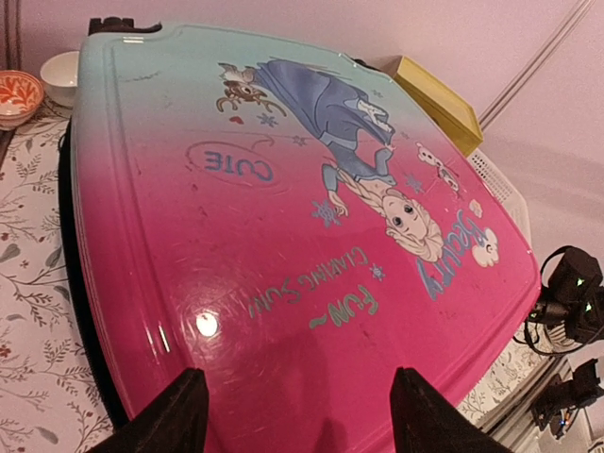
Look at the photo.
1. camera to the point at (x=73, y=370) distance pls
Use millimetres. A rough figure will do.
242 millimeters
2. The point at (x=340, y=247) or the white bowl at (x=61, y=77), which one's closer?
The point at (x=340, y=247)
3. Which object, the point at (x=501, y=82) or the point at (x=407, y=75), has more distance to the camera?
The point at (x=501, y=82)
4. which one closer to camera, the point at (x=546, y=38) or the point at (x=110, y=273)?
The point at (x=110, y=273)
